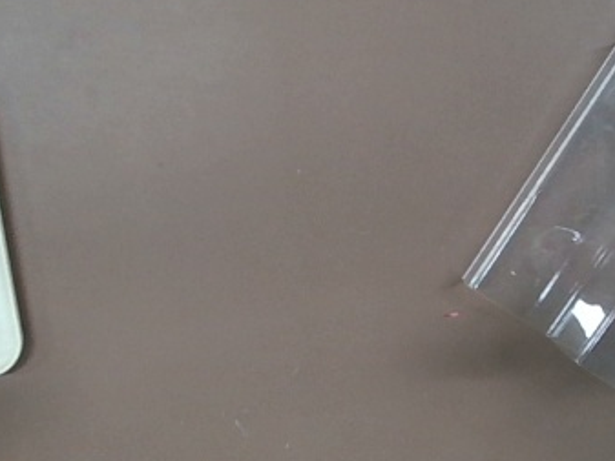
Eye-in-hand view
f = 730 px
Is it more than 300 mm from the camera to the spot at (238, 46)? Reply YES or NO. YES
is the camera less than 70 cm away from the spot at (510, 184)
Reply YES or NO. YES
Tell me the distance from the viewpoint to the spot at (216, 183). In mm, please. 597 mm
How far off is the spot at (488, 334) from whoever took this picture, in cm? 60.0 cm
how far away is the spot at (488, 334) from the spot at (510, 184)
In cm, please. 12.5 cm
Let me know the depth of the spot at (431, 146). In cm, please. 58.0 cm
